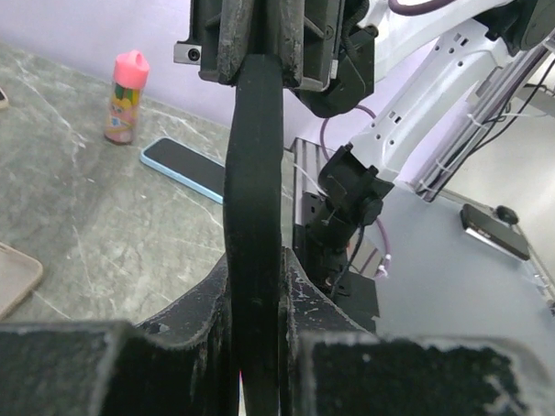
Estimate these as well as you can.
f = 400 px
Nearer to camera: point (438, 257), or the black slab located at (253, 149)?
The black slab located at (253, 149), I think.
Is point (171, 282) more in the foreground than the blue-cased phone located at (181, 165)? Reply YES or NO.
YES.
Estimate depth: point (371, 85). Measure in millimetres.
Roughly 324 millimetres from the viewpoint.
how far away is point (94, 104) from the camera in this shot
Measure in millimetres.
630 millimetres, roughly.
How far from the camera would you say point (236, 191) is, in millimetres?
I'd say 76 millimetres.
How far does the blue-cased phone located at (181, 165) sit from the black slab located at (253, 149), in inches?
Best guess: 20.7 inches.
